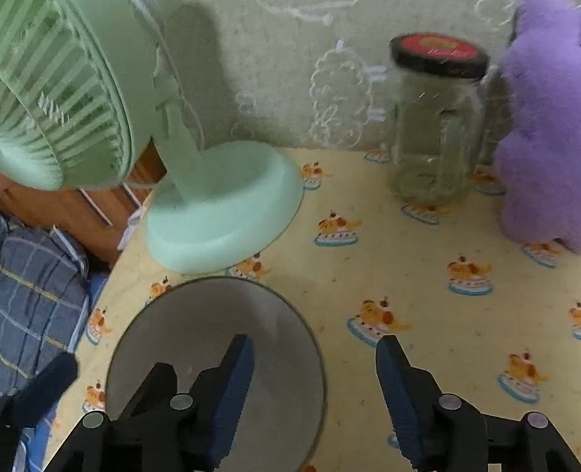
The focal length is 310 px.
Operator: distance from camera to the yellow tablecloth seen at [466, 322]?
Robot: It's 18.4 cm away.
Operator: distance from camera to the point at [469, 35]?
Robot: It's 19.1 cm away.
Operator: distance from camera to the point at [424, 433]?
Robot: It's 5.9 cm away.
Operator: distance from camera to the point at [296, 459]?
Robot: It's 10.4 cm away.
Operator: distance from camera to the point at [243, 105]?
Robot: It's 32.7 cm away.
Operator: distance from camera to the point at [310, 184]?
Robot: It's 29.9 cm away.
